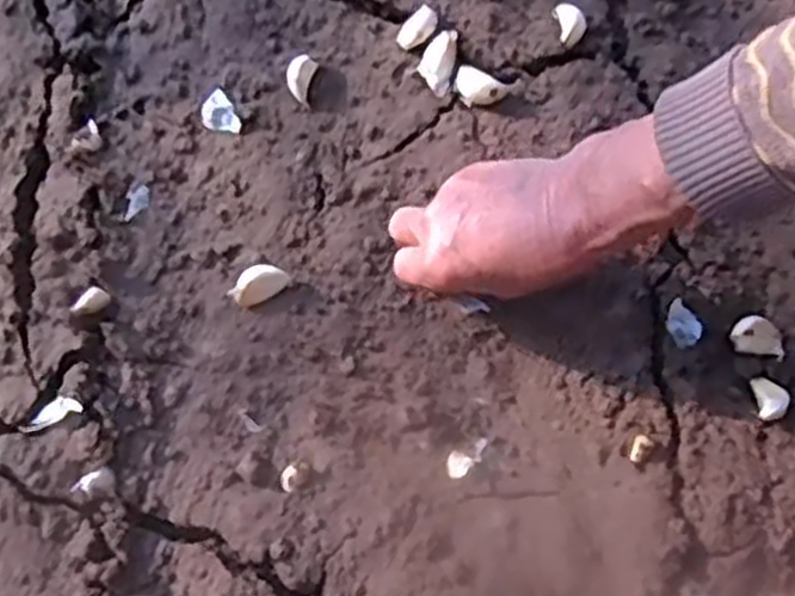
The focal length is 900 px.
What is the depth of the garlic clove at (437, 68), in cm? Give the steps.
Edges: (449, 29), (435, 97)
Real span ~ 4.2 cm
Span in the image = sqrt((449 - 435)**2 + (97 - 29)**2) = 69 px
Depth = focal length * real span / span in the image = 900 * 4.2 / 69 = 54.8 cm
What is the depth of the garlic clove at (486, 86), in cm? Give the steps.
Edges: (457, 68), (510, 94)
Real span ~ 3.5 cm
Span in the image = sqrt((510 - 457)**2 + (94 - 68)**2) = 59 px
Depth = focal length * real span / span in the image = 900 * 3.5 / 59 = 53.4 cm
